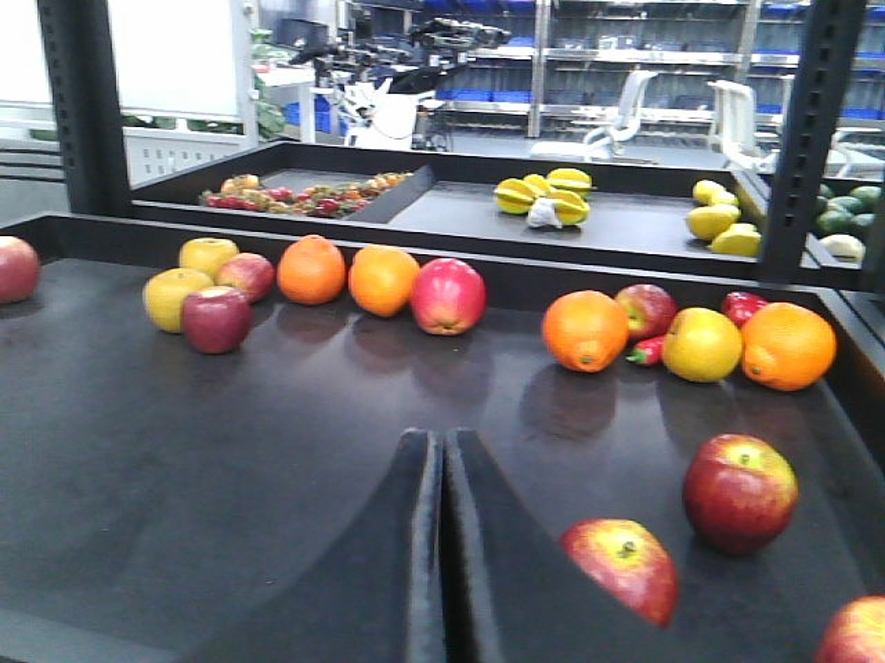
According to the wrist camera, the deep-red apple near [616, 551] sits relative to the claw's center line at 20.0 centimeters down.
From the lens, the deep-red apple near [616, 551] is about 39.7 centimeters away.
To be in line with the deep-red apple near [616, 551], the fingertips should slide 10.4 centimeters right.
